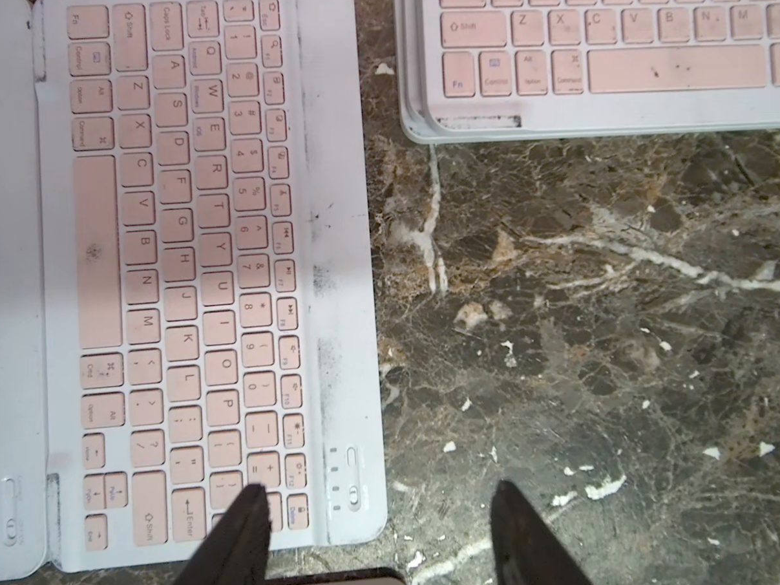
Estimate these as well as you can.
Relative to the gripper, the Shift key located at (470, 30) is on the right.
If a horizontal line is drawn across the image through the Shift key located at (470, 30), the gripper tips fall below it.
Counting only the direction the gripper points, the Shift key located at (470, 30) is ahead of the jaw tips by 16.6 centimeters.
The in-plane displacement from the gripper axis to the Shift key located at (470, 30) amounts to 4.4 centimeters to the right and 8.6 centimeters up.
